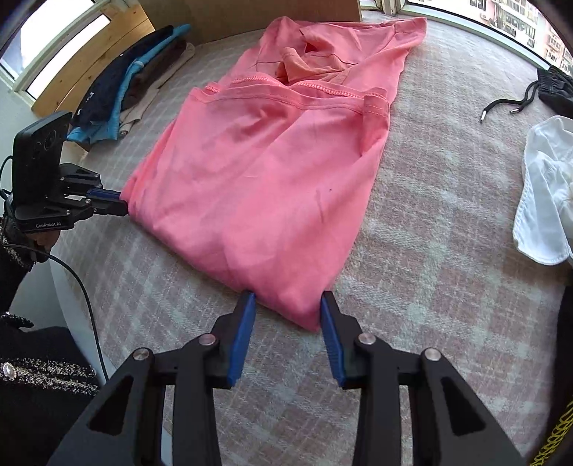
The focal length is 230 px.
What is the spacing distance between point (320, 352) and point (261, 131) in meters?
0.17

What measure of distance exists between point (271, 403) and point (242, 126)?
212 millimetres

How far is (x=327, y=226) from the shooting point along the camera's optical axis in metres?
0.13

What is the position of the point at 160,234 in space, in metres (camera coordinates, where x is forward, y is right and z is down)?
(0.169, -0.106, 0.001)

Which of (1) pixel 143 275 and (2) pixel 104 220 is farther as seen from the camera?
(2) pixel 104 220

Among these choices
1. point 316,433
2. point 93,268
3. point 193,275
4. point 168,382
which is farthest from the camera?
point 93,268

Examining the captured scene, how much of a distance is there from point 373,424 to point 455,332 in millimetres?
97

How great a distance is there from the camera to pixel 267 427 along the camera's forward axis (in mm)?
110

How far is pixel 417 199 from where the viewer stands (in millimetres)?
131

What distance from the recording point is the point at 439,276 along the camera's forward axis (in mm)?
111

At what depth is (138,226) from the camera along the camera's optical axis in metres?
0.21

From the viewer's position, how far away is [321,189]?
0.14 metres

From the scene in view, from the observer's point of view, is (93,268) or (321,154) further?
(93,268)

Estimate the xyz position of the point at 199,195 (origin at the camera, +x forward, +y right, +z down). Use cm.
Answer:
(16.6, -6.8, -3.0)

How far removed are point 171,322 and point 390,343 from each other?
0.16m

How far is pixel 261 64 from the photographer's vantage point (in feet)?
0.75

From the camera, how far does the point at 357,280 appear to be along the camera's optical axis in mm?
127

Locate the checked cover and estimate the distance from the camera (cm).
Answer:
(432, 250), 11.8 cm
